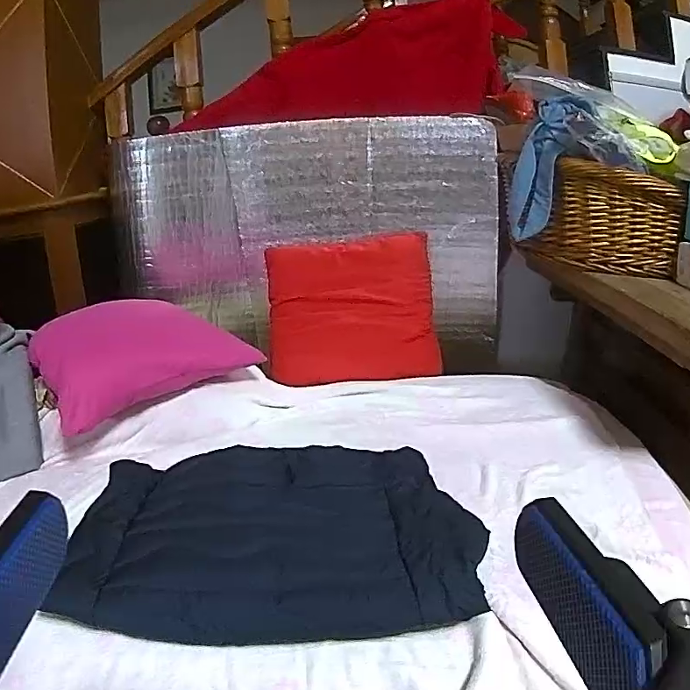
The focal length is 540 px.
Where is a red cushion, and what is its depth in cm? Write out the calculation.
Location: (352, 307)
Opposite edges: (271, 317), (431, 303)
Span in the image = sqrt((431 - 271)^2 + (317 - 303)^2) = 161 px
True span ≈ 38.5 cm
Distance = focal length * true span / span in the image = 540 * 38.5 / 161 = 129.1 cm
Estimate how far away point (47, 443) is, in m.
0.963
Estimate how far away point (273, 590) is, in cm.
52.3
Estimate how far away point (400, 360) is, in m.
1.198
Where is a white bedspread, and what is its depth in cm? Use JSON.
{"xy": [494, 686], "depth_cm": 40.4}
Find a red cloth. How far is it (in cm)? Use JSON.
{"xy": [406, 57], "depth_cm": 119.3}
